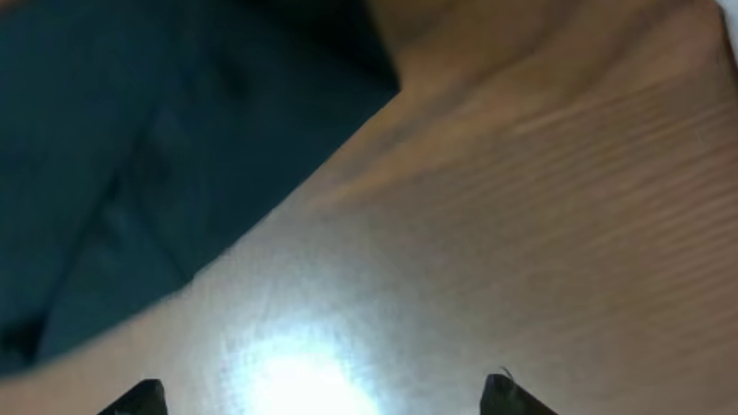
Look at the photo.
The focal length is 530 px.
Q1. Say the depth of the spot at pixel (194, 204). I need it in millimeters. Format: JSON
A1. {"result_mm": 186}

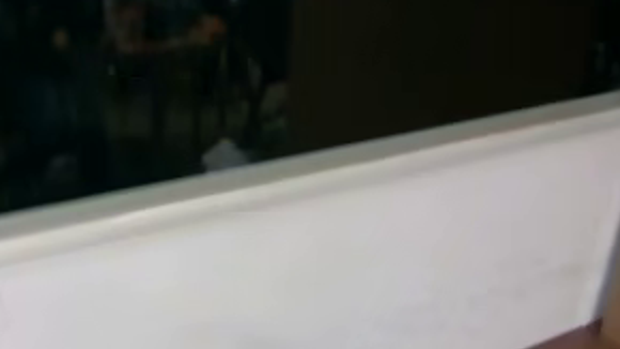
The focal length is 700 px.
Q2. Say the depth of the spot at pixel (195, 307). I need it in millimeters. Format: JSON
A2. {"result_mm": 722}

